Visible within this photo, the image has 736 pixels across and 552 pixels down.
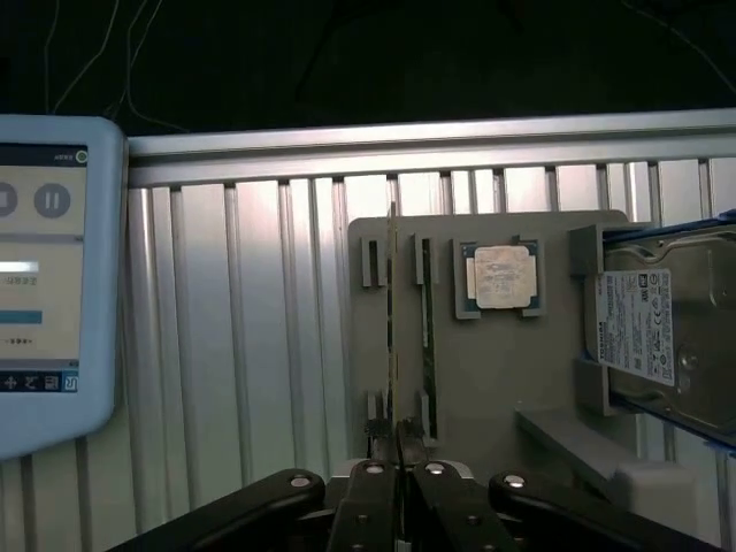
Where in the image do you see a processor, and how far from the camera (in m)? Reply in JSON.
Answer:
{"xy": [504, 278], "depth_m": 0.315}

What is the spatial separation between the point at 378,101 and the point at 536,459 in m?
1.03

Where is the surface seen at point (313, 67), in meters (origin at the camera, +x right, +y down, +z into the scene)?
(-0.137, -0.552, 1.159)

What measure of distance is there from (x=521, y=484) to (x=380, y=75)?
1213 mm

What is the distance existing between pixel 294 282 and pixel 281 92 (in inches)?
38.32

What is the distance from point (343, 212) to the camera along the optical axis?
0.34 meters

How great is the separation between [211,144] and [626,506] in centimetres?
33.1

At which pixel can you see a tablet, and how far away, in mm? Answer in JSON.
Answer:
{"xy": [45, 288], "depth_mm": 295}

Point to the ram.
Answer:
(391, 309)

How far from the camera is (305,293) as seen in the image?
33.3cm

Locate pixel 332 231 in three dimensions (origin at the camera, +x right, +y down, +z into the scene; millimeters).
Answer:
(-25, -37, 335)

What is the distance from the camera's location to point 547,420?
30.4 centimetres

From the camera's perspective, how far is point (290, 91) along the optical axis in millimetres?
1160

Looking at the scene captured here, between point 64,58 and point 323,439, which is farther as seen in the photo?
point 64,58

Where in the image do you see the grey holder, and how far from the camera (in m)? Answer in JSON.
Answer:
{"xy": [506, 378], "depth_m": 0.328}

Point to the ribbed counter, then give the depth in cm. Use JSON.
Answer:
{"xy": [242, 344], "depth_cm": 33.1}

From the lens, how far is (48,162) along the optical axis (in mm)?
298

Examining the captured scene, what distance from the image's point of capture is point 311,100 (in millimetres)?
1159

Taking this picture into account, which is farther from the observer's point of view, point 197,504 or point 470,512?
point 197,504

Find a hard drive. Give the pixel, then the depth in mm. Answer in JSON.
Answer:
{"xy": [660, 327], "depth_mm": 242}

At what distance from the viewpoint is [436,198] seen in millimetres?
336

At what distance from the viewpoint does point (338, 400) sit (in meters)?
0.33

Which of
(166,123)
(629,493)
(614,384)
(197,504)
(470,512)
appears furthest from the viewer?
(166,123)
